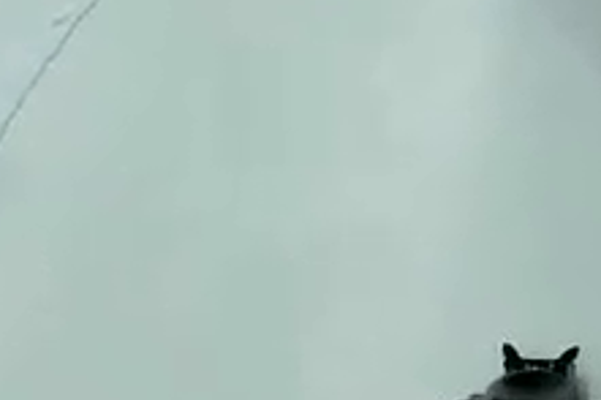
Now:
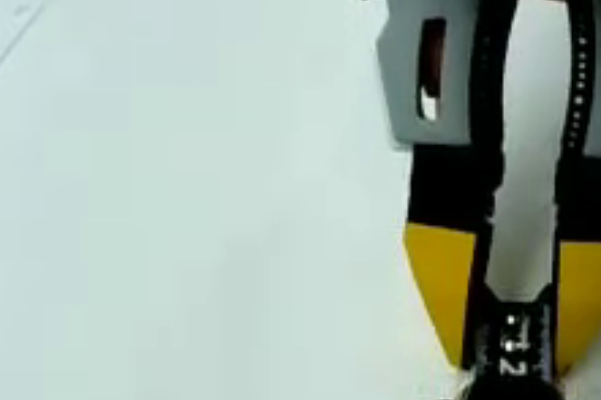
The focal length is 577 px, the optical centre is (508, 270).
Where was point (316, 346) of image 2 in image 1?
[356, 335]
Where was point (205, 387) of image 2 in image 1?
[251, 373]
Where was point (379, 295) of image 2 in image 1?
[414, 287]
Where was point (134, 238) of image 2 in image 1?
[182, 236]
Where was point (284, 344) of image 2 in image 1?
[325, 332]
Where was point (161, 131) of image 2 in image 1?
[206, 136]
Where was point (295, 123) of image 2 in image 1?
[333, 128]
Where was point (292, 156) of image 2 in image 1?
[331, 159]
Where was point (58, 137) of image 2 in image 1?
[104, 141]
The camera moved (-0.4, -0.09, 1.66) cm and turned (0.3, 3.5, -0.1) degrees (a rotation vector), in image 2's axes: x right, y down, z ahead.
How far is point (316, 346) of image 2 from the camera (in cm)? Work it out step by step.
Same point in image 1: (356, 335)
Lens distortion: too large to triangulate
Depth by eye ≈ 19.0 cm
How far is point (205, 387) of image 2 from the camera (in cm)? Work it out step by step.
Same point in image 1: (251, 373)
Lens distortion: too large to triangulate
Depth by eye ≈ 18.2 cm
